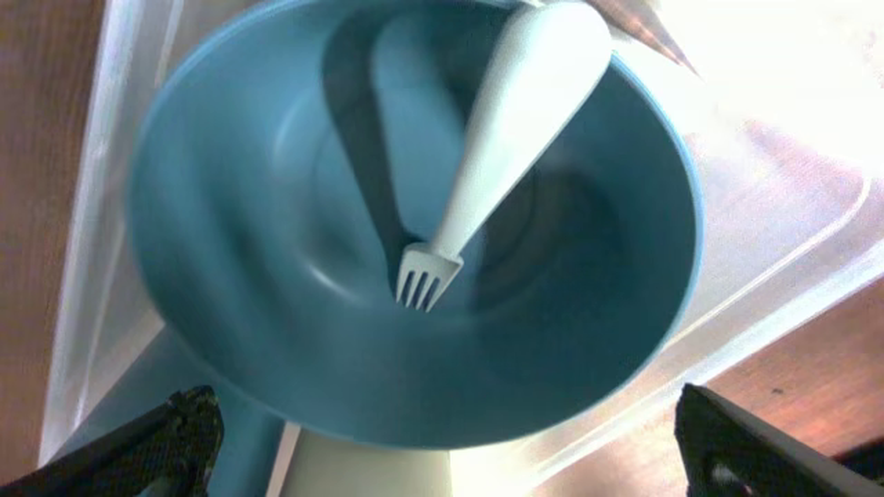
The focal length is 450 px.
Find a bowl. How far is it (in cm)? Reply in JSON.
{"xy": [276, 236], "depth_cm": 19.1}
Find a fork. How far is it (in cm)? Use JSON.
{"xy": [482, 152], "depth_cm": 11.5}
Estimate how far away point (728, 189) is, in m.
0.211
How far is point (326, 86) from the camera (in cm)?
16.1
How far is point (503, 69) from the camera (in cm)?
9.6
